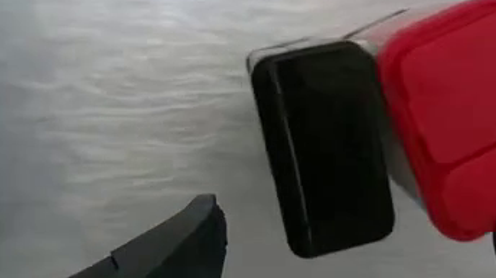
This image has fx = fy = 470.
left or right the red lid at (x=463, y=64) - right
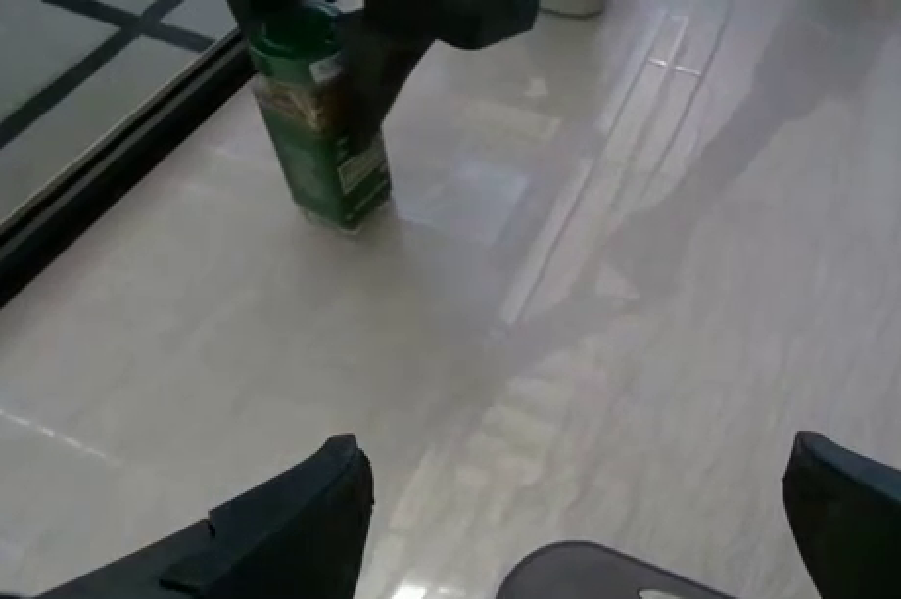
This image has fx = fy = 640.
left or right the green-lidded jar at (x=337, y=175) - left
